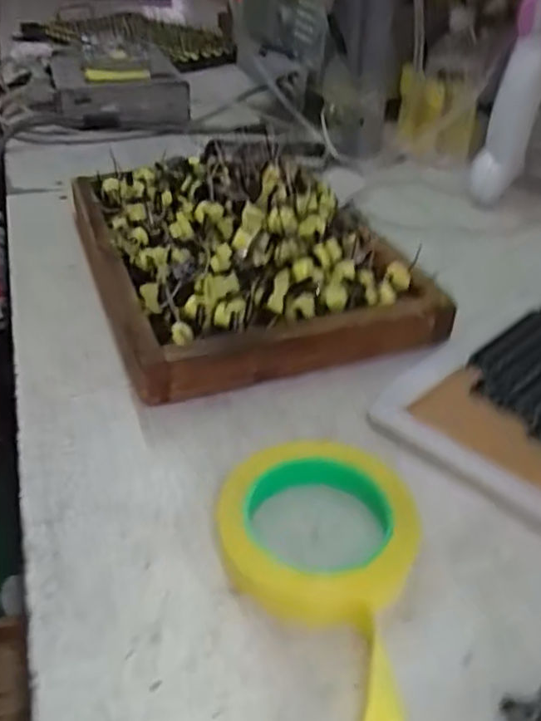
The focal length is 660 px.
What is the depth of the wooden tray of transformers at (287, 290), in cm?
57.4
